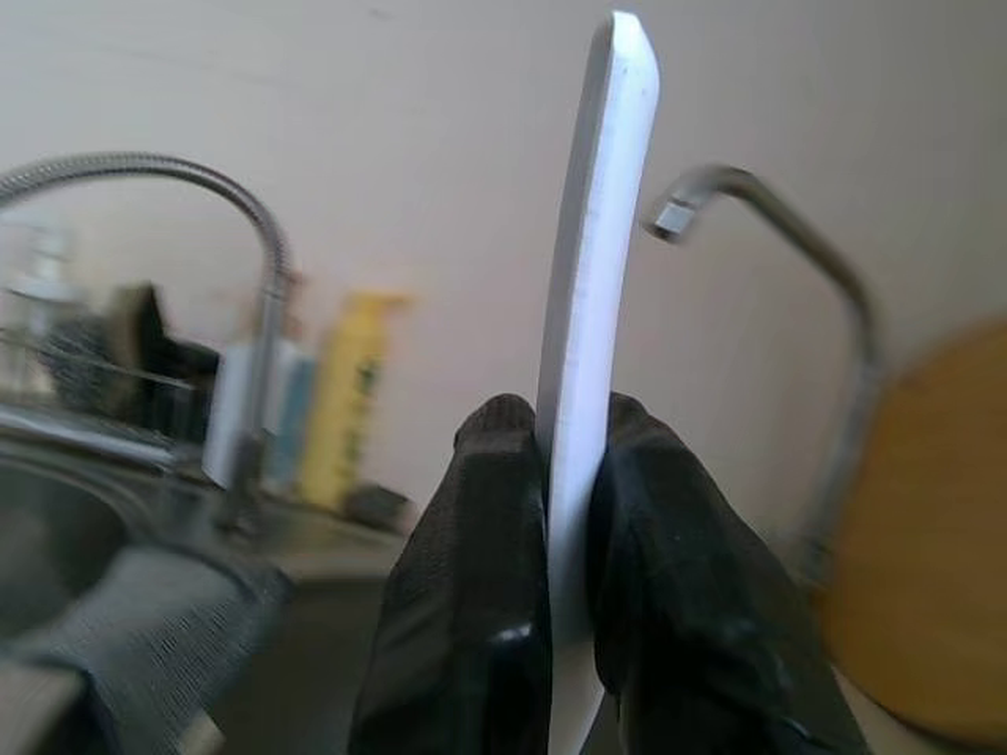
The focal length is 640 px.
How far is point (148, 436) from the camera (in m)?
0.52
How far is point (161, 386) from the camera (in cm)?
51.8
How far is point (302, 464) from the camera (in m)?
0.53
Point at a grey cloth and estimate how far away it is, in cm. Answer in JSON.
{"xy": [173, 622], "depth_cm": 34.6}
